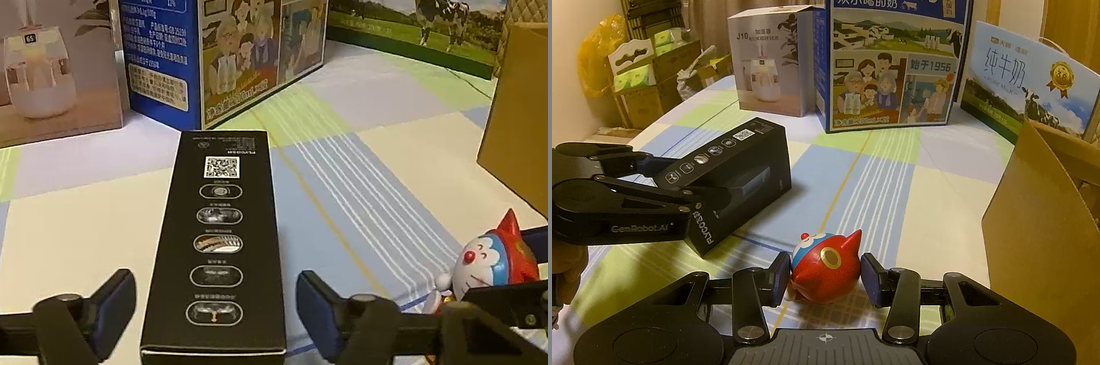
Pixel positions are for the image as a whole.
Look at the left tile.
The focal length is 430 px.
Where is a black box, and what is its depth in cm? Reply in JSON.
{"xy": [213, 246], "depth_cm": 14.4}
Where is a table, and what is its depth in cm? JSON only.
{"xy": [10, 212], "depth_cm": 28.2}
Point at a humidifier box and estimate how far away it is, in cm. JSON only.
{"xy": [39, 29], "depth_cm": 30.4}
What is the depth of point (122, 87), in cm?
40.1
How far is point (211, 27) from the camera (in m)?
0.32
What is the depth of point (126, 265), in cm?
24.6
